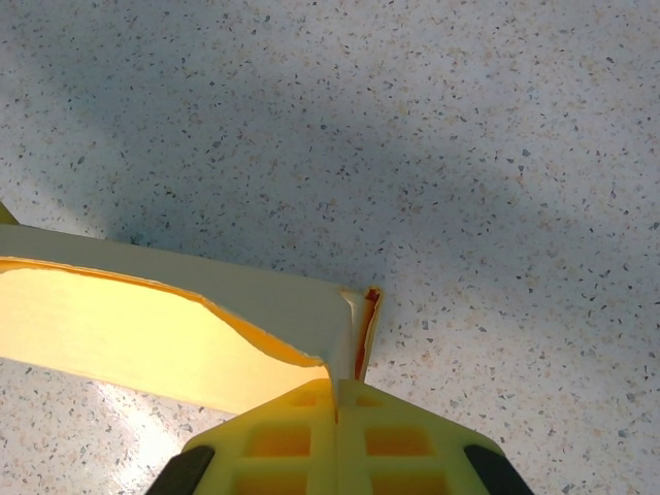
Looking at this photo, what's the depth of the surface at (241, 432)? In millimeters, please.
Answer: Approx. 67 millimeters
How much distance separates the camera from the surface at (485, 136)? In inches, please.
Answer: Approx. 8.6 inches
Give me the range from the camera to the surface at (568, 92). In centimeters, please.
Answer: Approx. 21.6 centimeters
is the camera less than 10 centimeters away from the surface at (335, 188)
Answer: Nope
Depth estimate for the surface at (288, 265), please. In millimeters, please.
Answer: Approx. 218 millimeters
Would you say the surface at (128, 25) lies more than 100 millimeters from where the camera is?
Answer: Yep
